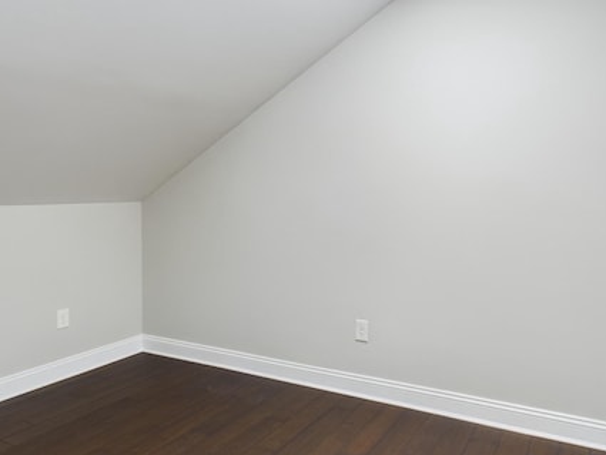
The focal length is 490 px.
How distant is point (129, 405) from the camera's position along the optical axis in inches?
110

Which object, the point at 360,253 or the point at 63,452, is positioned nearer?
the point at 63,452

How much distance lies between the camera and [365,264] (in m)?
2.76

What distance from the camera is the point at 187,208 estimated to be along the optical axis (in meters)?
3.41

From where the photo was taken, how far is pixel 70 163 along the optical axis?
2701 mm

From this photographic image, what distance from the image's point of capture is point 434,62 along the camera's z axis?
2.48 metres

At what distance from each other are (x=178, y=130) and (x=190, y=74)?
0.55 m

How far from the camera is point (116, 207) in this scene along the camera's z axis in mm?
3482

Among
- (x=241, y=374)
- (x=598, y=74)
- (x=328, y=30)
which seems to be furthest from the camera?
(x=241, y=374)

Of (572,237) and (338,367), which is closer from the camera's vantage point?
(572,237)

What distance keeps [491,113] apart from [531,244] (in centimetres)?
68

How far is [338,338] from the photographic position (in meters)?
2.88

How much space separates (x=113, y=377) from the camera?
3.21 m

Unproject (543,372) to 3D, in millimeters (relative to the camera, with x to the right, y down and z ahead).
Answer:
(1175, 706, 2317)

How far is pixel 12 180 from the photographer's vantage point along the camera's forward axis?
2602 mm

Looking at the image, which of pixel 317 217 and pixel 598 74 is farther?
pixel 317 217

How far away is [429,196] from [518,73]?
742mm

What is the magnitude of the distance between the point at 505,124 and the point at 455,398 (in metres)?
1.43

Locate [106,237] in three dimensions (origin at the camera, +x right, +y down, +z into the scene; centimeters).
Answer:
(-131, 6, 342)

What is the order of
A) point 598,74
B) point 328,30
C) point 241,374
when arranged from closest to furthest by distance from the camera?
point 598,74
point 328,30
point 241,374

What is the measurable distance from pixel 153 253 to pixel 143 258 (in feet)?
0.36

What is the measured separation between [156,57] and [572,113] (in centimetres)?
191

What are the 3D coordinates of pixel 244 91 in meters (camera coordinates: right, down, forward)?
(-0.33, -0.78, 2.80)
